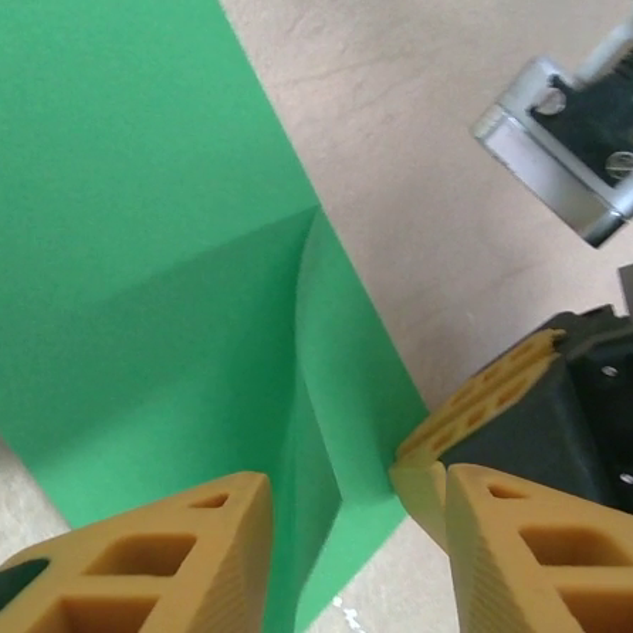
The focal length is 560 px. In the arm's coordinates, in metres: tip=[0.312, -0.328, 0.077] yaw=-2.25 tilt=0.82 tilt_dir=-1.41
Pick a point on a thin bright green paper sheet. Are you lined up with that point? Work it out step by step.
Thin bright green paper sheet: at (129, 274)
Going straight down, the gripper lands at: (218, 443)
Gap right in the picture ≈ -0.024 m
Gap up in the picture ≈ 0.041 m
Picture right, in the arm's axes = (cos(yaw), sin(yaw)) = (cos(-2.25), sin(-2.25)) = (-0.628, -0.778)
Picture up, in the arm's axes = (-sin(yaw), cos(yaw)) = (0.778, -0.628)
Move = gap right × picture right + gap up × picture up = -0.024 × (-0.628, -0.778) + 0.041 × (0.778, -0.628) = (0.047, -0.007) m
Target = tip + move = (0.312, -0.328) + (0.047, -0.007) = (0.359, -0.335) m
Length of the move = √(0.047² + (-0.007)²) = 0.048 m
Lined up (within 0.02 m)? 0.048 ≥ 0.02, so no
